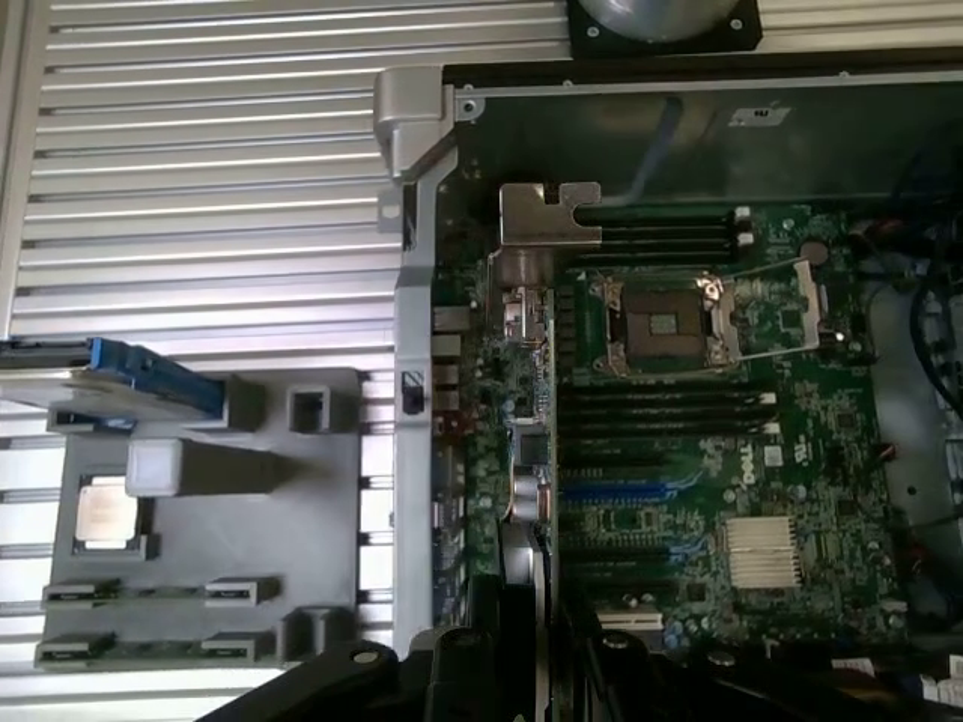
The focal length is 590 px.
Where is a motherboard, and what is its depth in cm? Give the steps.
Pixel: (689, 405)
Edge pixels: (664, 210), (671, 649)
Size in pixels = sqrt((671 - 664)^2 + (649 - 210)^2) = 439 px
Physical size: about 30.8 cm
Depth = focal length * physical size / size in pixels = 590 * 30.8 / 439 = 41.4 cm
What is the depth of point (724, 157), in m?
0.381
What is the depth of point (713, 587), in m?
0.391
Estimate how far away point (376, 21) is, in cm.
50.9
